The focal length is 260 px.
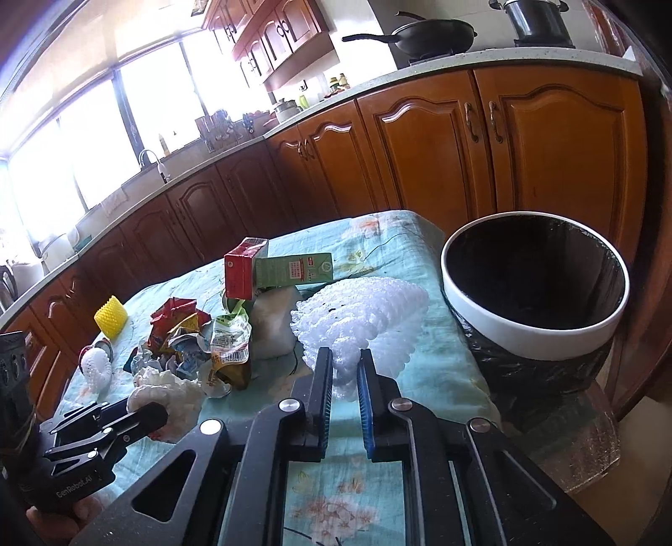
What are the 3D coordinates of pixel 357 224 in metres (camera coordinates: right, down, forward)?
(0.027, -0.105, 0.418)

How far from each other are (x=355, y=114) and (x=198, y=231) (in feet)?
3.629

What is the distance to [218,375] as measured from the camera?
20.2cm

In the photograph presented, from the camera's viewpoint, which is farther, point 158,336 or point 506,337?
point 158,336

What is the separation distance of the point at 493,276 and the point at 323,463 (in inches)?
10.76

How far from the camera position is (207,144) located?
146.3cm

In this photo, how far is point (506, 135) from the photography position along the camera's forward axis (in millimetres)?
460

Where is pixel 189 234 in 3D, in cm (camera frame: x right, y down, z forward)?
(-90.2, -31.9, 133.3)

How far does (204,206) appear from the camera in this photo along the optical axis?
52.36 inches

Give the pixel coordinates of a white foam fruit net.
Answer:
(361, 319)

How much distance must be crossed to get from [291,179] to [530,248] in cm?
142.0

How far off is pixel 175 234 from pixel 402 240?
1450mm

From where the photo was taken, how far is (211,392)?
0.644 ft

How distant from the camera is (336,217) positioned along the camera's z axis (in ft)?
4.360

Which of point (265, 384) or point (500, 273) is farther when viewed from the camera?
point (500, 273)

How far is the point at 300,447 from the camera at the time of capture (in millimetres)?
63

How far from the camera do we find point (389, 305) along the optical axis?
0.465ft

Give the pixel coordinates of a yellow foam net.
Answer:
[109, 316]

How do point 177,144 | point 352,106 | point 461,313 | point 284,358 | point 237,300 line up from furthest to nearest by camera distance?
1. point 177,144
2. point 352,106
3. point 237,300
4. point 284,358
5. point 461,313
